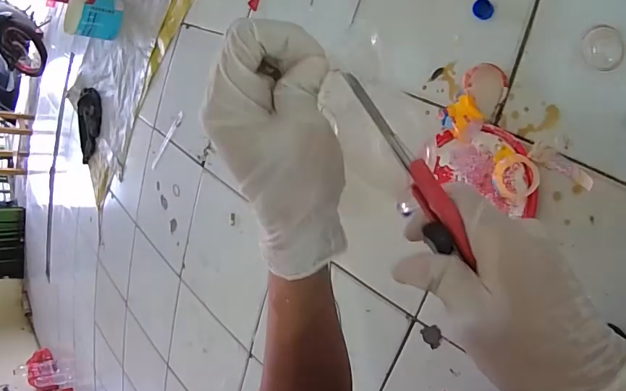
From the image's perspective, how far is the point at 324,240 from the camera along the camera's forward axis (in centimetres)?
25.1

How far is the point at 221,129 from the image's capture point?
0.727ft

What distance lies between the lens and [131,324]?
138.4cm

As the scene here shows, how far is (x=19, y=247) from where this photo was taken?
291.7 cm

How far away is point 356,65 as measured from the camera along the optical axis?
72.6 cm

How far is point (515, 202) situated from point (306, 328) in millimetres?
349

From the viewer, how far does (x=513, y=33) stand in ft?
1.731

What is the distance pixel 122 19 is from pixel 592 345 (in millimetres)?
1683

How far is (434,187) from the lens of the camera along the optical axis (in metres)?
0.228

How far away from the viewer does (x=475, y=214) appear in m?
0.213

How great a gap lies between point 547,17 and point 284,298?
0.492 m

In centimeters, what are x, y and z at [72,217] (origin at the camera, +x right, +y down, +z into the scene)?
(-113.1, 10.8, 186.6)

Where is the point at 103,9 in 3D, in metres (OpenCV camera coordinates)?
(-0.777, -0.659, 1.390)

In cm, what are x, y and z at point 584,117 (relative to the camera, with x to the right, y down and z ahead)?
(33.2, -9.6, 46.9)

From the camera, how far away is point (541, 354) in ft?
0.566
